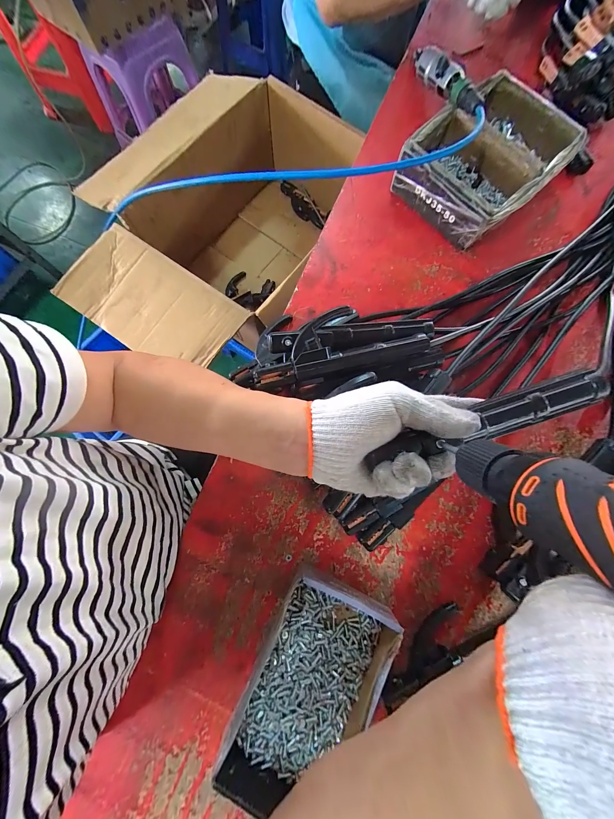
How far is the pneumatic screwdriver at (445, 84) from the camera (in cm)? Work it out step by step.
Edge pixels: (415, 52), (483, 105)
True size parallel to the image plane: about 14.2 cm
Size in the image = sqrt((483 - 415)^2 + (105 - 52)^2) = 86 px
Focal length: about 280 px
Depth = focal length * true size / size in the image = 280 * 14.2 / 86 = 46.2 cm
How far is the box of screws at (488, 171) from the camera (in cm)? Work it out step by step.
Edge pixels: (421, 217), (542, 96)
True size parallel to the image plane: about 28.0 cm
Size in the image = sqrt((542 - 421)^2 + (217 - 96)^2) = 171 px
Depth = focal length * true size / size in the image = 280 * 28.0 / 171 = 45.8 cm
